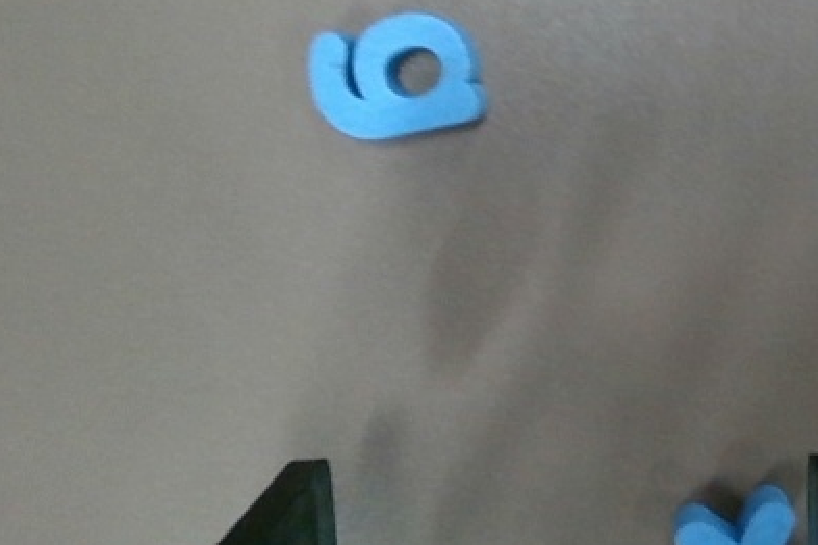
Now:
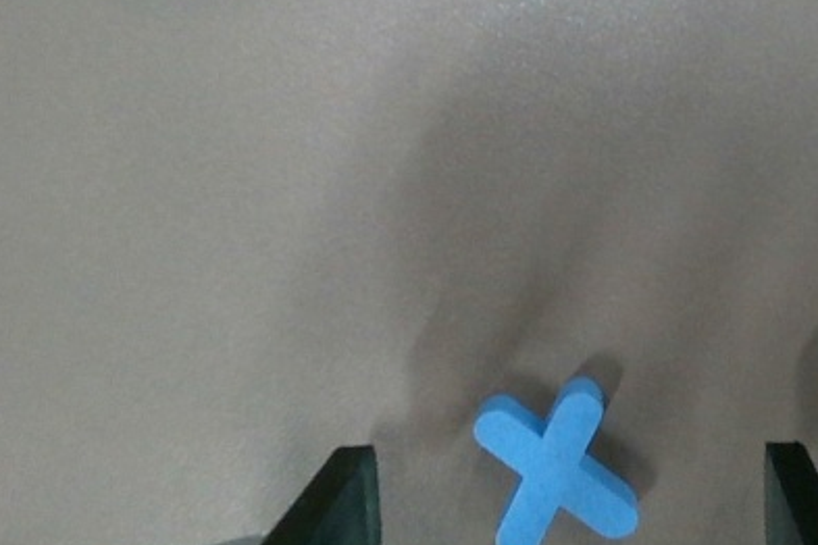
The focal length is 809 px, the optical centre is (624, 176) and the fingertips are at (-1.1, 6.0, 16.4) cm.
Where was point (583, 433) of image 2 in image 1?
[777, 540]
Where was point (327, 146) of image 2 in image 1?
[532, 284]
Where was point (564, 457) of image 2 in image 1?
out of view
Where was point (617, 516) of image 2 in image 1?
out of view
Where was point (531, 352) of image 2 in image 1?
[720, 464]
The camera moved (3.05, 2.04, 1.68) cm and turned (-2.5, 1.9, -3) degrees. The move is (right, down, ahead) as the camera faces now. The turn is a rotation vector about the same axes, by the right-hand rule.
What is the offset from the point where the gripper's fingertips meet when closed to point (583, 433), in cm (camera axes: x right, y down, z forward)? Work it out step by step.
Match in image 1: (777, 540)
Lens distortion: small
Corrected for the turn = (777, 540) rotated by (2.5, -1.9, 3) degrees = (729, 503)
Parallax in x = 729 - 583 = 146 px
Pixels from centre = 729 - 624 = 105 px
Depth = (focal length × move right - pixels from centre × move ahead) / parallax = (809 × 3.05 - 105 × 1.68) / 146 = (2467.45 - 176.4) / 146 = 2291.05 / 146 = 15.7 cm
Right of the camera = (x - centre x) × depth / focal length = (583 - 624) × 15.7 / 809 = -0.8 cm
Down from the camera = (y - centre y) × depth / focal length = (433 - 176) × 15.7 / 809 = 5.0 cm
From the fingertips = (right, down, depth) - fingertips = (-0.8, 5.0, 15.7) - (-1.1, 6.0, 16.4) = (0.3, -1.0, -0.7) cm
Would closing now pinch that exact spot? maybe
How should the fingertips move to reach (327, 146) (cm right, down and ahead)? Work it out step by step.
Match in image 1: (532, 284)
Lens distortion: small
Corrected for the turn = (532, 284) rotated by (2.5, -1.9, 3) degrees = (501, 243)
Parallax in x = 501 - 327 = 174 px
Pixels from centre = 501 - 624 = -123 px
Depth = (focal length × move right - pixels from centre × move ahead) / parallax = (809 × 3.05 - (-123) × 1.68) / 174 = (2467.45 - (-206.64)) / 174 = 2674.09 / 174 = 15.4 cm
Right of the camera = (x - centre x) × depth / focal length = (327 - 624) × 15.4 / 809 = -5.7 cm
Down from the camera = (y - centre y) × depth / focal length = (146 - 176) × 15.4 / 809 = -0.6 cm
From the fingertips = (right, down, depth) - fingertips = (-5.7, -0.6, 15.4) - (-1.1, 6.0, 16.4) = (-4.6, -6.6, -1.0) cm
Would closing now pinch that exact spot? no
